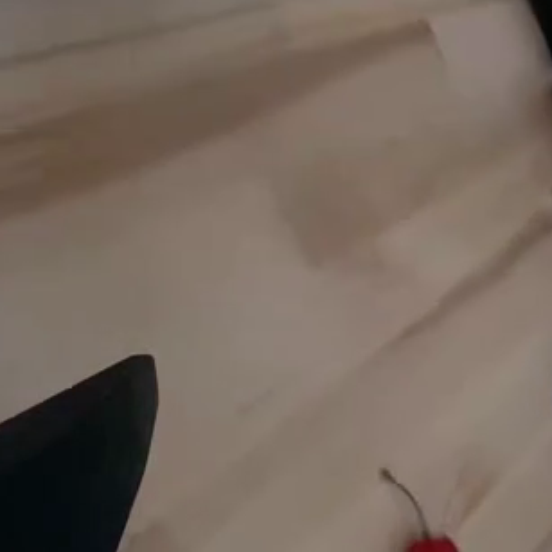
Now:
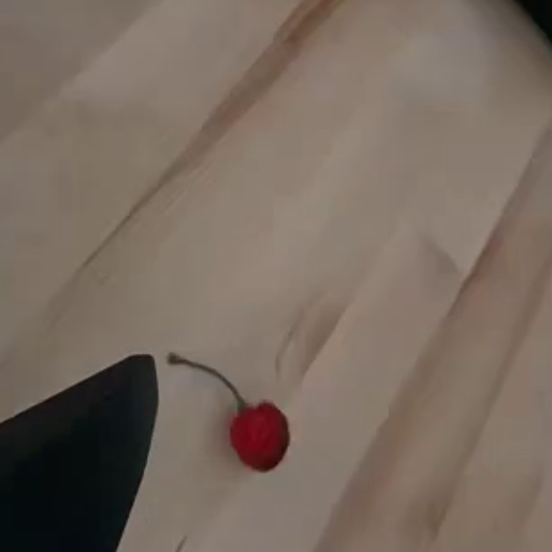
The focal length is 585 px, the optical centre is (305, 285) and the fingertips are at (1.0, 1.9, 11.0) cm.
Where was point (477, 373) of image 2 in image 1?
out of view
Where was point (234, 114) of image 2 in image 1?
[466, 294]
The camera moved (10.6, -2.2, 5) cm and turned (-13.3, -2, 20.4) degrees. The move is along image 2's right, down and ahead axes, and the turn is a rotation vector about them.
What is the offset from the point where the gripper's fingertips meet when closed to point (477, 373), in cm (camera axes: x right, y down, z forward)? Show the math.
Same point in image 1: out of view, so can't triangulate
Depth by eye ≈ 27.7 cm
Right of the camera = (x − centre x) × depth / focal length = (477 − 305) × 27.7 / 585 = 8.1 cm
Down from the camera = (y − centre y) × depth / focal length = (373 − 285) × 27.7 / 585 = 4.2 cm
Offset = (right, down, depth) − fingertips = (8.1, 4.2, 27.7) − (1.0, 1.9, 11.0) = (7.1, 2.3, 16.7) cm
Between the fingers? no
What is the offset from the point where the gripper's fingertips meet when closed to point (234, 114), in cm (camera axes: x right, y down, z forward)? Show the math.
Same point in image 1: (466, 294)
Lens distortion: small
Without the rotation = (466, 294) rotated by (13.3, 2, -20.4) degrees = (462, 95)
Parallax in x = 462 − 234 = 228 px
Pixels from centre = 462 − 305 = 157 px
Depth = (focal length × move right − pixels from centre × move ahead) / parallax = (585 × 10.6 − 157 × 5) / 228 = (6201 − 785) / 228 = 5416 / 228 = 23.8 cm
Right of the camera = (x − centre x) × depth / focal length = (234 − 305) × 23.8 / 585 = -2.9 cm
Down from the camera = (y − centre y) × depth / focal length = (114 − 285) × 23.8 / 585 = -7.0 cm
Offset = (right, down, depth) − fingertips = (-2.9, -7.0, 23.8) − (1.0, 1.9, 11.0) = (-3.9, -8.9, 12.8) cm
Between the fingers? no
